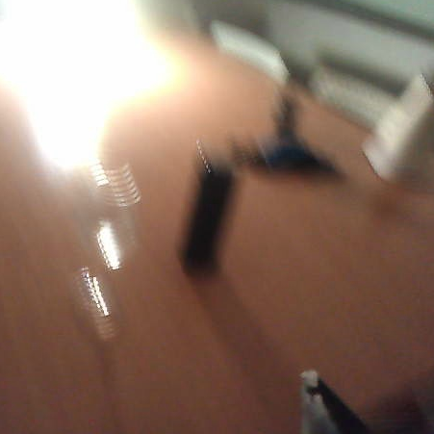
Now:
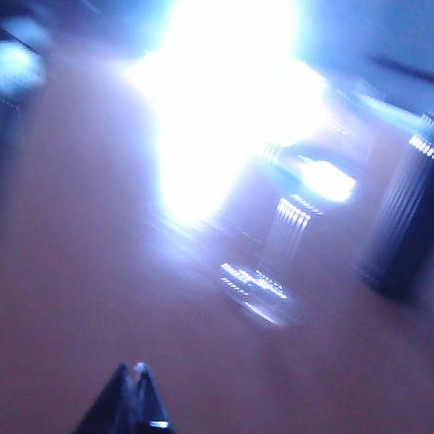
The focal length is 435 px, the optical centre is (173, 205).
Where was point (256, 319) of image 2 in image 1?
[93, 318]
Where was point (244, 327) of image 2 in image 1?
[84, 328]
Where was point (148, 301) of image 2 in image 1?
[12, 331]
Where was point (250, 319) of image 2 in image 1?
[89, 319]
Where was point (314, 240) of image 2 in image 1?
[142, 225]
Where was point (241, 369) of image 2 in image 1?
[80, 363]
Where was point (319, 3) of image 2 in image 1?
out of view
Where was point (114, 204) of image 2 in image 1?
out of view
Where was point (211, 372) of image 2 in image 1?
[60, 373]
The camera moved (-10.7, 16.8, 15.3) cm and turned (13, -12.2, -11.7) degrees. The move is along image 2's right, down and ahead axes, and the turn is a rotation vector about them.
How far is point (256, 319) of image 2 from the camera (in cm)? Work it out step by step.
Same point in image 1: (93, 318)
Lens distortion: small
Corrected for the turn = (93, 318) rotated by (-13, 12.2, 11.7) degrees = (150, 417)
Parallax in x = 150 - 256 = -106 px
Pixels from centre = 150 - 173 = -23 px
Depth = (focal length * move right - pixels from centre * move ahead) / parallax = (435 * (-10.7) - (-23) * 15.3) / (-106) = (-4654.5 - (-351.9)) / (-106) = -4302.6 / (-106) = 40.6 cm
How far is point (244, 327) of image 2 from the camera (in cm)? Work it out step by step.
Same point in image 1: (84, 328)
Lens distortion: small
Corrected for the turn = (84, 328) rotated by (-13, 12.2, 11.7) degrees = (139, 425)
Parallax in x = 139 - 244 = -105 px
Pixels from centre = 139 - 173 = -34 px
Depth = (focal length * move right - pixels from centre * move ahead) / parallax = (435 * (-10.7) - (-34) * 15.3) / (-105) = (-4654.5 - (-520.2)) / (-105) = -4134.3 / (-105) = 39.4 cm
